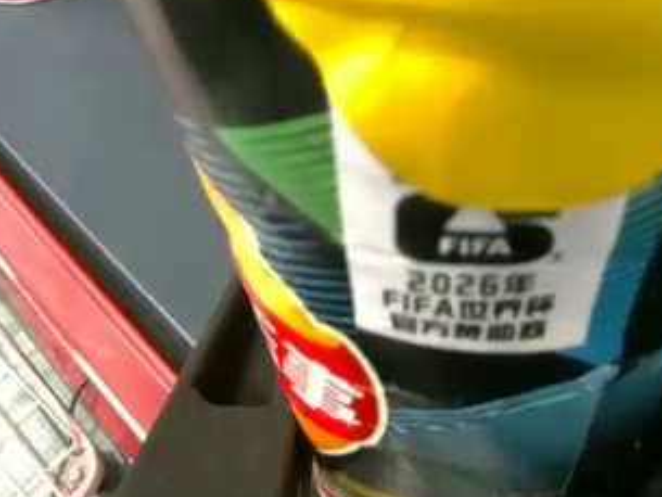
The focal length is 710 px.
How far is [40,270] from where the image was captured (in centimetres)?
29.0

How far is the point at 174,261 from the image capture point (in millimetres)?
264

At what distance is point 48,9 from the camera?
0.358 meters

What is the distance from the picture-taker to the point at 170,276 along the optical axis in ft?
0.854

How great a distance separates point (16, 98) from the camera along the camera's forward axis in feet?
1.051

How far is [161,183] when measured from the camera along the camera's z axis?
0.287 metres

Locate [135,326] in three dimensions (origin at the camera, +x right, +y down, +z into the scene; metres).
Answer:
(-0.067, 0.027, 0.257)

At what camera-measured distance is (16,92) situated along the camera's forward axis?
12.72 inches

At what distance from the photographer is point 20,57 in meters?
0.337

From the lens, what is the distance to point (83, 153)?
0.982 feet
